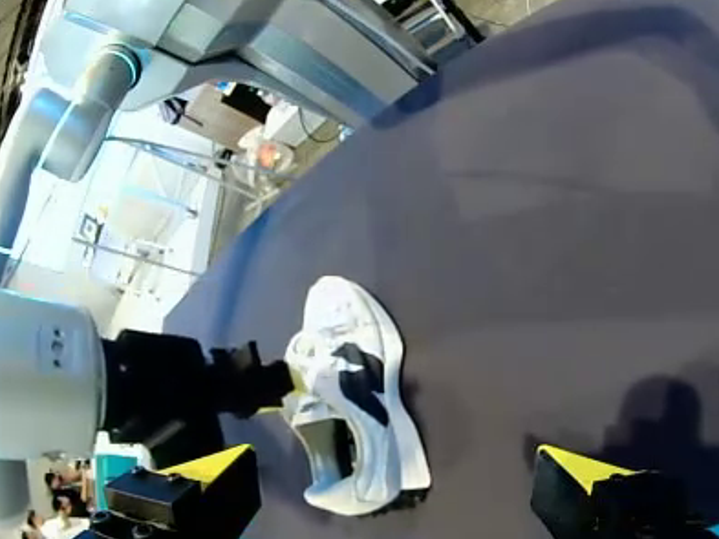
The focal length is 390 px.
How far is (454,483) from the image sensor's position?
329mm

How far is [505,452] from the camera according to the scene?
0.304 metres

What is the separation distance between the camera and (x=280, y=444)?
1.774ft

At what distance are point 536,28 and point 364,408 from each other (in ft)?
1.764

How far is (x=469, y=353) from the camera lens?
1.203ft

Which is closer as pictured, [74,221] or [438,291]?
[438,291]

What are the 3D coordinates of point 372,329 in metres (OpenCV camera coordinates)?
(0.014, 0.066, 0.421)

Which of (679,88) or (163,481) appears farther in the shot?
(679,88)

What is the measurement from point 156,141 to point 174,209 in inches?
27.91

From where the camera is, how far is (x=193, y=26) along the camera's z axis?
0.542m

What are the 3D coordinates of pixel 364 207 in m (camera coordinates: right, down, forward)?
(0.007, -0.090, 0.556)

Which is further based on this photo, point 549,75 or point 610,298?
point 549,75

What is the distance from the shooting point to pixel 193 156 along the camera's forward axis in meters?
3.176

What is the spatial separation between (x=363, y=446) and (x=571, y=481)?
0.285m

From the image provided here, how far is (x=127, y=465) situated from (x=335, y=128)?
6.793 ft

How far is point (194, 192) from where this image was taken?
139.53 inches

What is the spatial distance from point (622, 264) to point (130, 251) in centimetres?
431.6

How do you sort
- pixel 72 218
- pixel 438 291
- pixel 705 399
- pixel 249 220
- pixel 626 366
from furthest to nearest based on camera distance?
pixel 72 218
pixel 249 220
pixel 438 291
pixel 626 366
pixel 705 399

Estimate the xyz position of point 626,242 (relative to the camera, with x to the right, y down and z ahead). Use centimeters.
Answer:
(23.3, -3.0, 28.2)

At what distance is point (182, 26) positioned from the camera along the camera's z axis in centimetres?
53.6

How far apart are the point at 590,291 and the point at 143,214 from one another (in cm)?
415.4

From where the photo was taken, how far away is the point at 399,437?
367mm

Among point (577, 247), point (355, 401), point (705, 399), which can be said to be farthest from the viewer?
point (355, 401)
